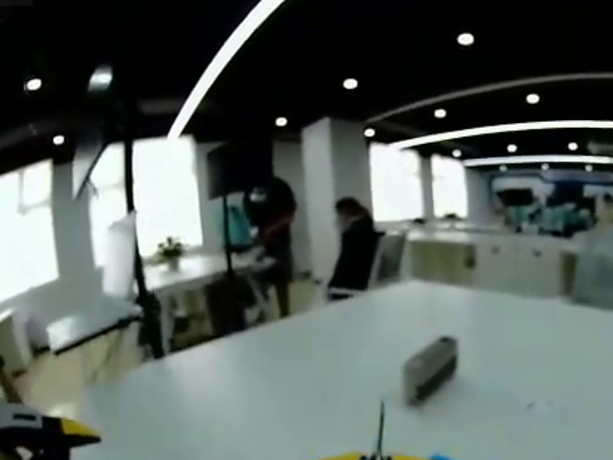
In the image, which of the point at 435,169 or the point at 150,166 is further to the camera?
the point at 435,169

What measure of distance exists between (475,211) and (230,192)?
4.683 metres

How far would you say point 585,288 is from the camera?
0.992 m

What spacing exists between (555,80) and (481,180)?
285.1 cm

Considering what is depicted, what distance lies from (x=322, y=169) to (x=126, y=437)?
13.722 ft

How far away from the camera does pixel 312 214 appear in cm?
464.0

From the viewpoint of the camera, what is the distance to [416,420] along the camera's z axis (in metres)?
0.336

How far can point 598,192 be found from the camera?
139.79 inches

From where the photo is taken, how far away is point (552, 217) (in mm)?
3963

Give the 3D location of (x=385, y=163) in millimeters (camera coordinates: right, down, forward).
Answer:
(1343, -1212, 5430)

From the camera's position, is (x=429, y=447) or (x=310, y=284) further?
(x=310, y=284)

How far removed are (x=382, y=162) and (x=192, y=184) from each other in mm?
3165

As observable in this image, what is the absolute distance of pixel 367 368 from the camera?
1.663 ft

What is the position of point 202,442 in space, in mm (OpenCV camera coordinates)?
(-160, 275, 345)

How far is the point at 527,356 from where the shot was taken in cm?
43.2

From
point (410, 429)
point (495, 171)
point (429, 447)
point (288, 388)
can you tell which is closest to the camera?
point (429, 447)

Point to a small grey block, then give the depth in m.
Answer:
[428, 368], 0.379 m

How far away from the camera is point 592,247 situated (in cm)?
101.3
